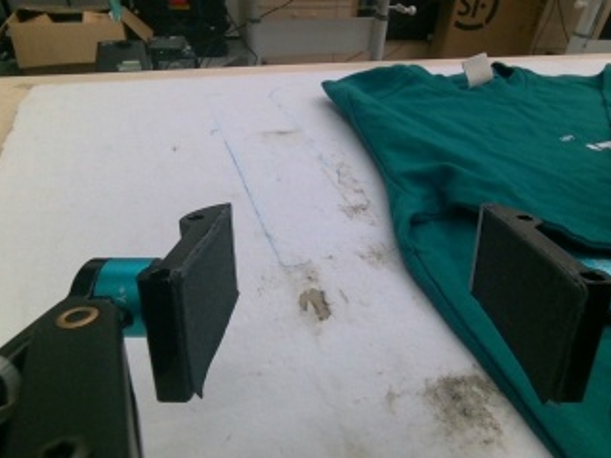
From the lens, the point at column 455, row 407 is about 13.5 cm away.
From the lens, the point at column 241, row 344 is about 15.1 cm away.
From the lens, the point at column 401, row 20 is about 236.0 cm away.
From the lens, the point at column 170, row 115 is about 30.8 cm away.
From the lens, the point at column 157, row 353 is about 7.5 cm away.
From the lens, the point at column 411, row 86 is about 35.9 cm away.
